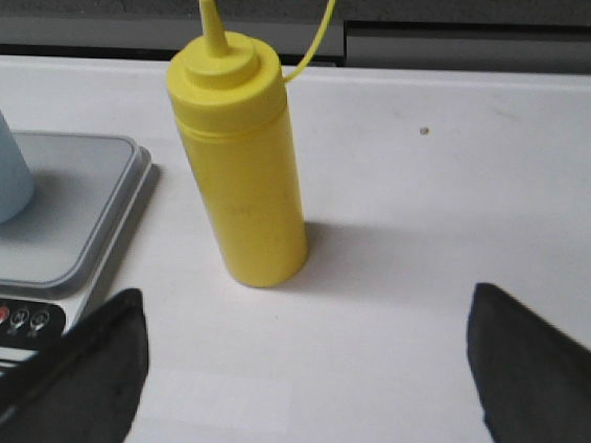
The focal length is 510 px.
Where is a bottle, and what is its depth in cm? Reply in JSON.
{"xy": [228, 92], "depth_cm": 25.2}
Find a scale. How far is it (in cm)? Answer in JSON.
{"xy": [42, 259], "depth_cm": 35.4}
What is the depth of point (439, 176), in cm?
42.9
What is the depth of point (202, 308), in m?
0.360
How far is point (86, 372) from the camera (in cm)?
8.5
